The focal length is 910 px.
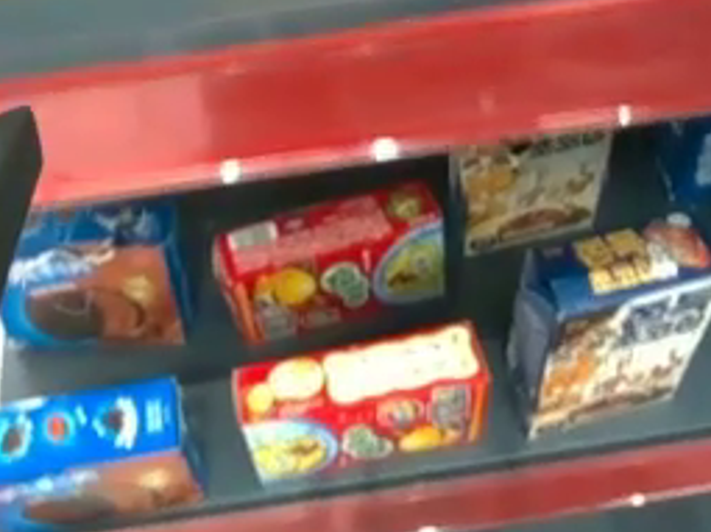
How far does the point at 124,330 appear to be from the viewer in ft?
2.092

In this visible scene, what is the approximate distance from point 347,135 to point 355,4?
1.52 inches

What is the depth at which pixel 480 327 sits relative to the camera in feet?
2.072

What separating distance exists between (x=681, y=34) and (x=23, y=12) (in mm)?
197

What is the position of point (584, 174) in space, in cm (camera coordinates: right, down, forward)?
(14.9, -6.1, 60.2)

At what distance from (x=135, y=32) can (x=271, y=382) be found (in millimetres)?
353

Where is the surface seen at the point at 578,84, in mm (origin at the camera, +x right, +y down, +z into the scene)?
(68, -56, 279)

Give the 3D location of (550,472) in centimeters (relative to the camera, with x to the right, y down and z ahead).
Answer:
(13.1, 13.7, 63.4)

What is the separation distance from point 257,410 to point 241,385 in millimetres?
19

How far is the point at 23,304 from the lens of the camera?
2.009 feet

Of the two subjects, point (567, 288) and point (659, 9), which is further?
point (567, 288)

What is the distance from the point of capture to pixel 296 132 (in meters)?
0.272

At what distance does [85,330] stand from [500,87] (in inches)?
17.32

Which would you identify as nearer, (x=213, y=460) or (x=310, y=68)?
(x=310, y=68)

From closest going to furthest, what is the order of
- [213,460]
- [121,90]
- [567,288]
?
[121,90], [567,288], [213,460]

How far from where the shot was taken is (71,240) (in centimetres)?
59.1

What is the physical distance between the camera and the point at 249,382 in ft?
1.915

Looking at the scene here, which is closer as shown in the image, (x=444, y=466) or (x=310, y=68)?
(x=310, y=68)

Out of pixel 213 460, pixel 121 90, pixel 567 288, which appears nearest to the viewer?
pixel 121 90

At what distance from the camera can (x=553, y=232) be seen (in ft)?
2.118

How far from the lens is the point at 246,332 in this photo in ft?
1.957

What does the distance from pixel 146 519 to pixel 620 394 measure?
1.053ft

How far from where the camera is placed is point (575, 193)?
24.28 inches
